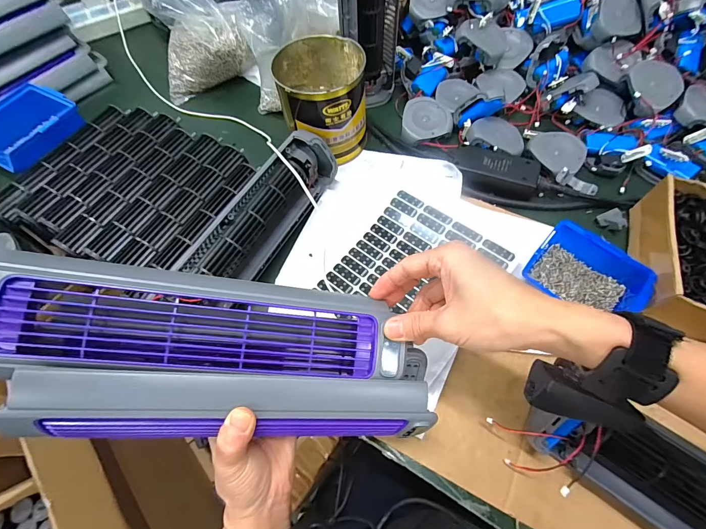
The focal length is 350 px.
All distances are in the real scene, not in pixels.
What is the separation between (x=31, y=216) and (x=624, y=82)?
83.6cm

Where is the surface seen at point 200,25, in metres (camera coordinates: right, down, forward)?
(-0.245, -0.386, 0.561)

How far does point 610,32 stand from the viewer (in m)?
0.505

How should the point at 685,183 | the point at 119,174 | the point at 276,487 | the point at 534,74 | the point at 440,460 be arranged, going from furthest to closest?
the point at 534,74 → the point at 119,174 → the point at 685,183 → the point at 440,460 → the point at 276,487

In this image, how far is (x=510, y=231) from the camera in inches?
16.91

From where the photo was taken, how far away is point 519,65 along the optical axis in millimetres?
565

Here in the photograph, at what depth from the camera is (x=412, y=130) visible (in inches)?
20.10

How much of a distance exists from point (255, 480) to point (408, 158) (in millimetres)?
431

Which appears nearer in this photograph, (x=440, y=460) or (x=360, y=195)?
(x=440, y=460)

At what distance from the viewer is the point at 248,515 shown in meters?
0.266

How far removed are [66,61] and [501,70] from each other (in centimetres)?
70.1

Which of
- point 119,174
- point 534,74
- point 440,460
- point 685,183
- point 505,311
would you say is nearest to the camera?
point 505,311

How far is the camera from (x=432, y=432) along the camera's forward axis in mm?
345

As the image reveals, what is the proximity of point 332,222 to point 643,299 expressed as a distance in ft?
1.181

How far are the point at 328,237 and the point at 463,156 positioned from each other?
8.55 inches

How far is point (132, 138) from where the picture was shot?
0.502 metres

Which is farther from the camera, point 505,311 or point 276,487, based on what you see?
point 276,487

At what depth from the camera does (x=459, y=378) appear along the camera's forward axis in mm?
366

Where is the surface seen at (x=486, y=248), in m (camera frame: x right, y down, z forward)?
(0.161, -0.019, 0.414)

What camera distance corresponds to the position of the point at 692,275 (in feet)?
1.280

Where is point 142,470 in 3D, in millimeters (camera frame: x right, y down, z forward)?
(-438, 430, 723)

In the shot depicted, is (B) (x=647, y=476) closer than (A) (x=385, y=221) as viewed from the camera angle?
Yes

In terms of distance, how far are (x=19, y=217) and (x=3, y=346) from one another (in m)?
0.342
